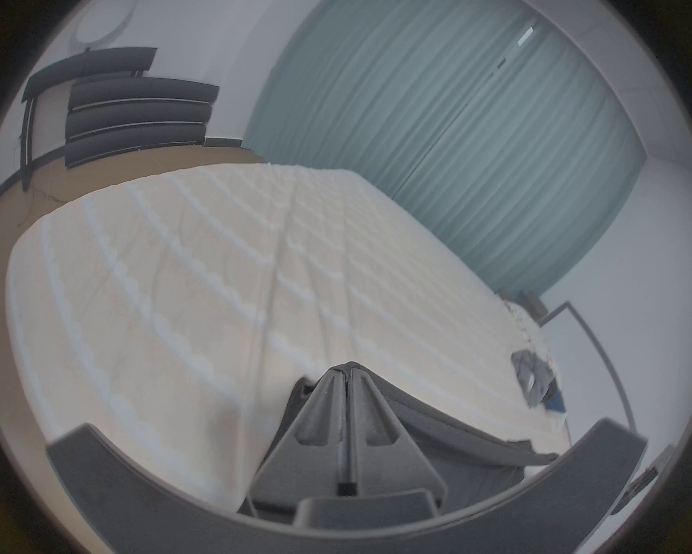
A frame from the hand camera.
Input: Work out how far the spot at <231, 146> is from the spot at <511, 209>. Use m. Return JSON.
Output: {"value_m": 2.869}
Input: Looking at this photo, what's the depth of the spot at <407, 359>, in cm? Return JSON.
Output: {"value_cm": 26.9}
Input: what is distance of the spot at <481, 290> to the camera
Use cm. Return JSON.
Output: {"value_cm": 93.9}
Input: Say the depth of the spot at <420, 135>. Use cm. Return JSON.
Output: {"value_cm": 116.0}
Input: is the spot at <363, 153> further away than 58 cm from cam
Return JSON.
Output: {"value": true}
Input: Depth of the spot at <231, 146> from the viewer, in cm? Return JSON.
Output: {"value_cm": 168.6}
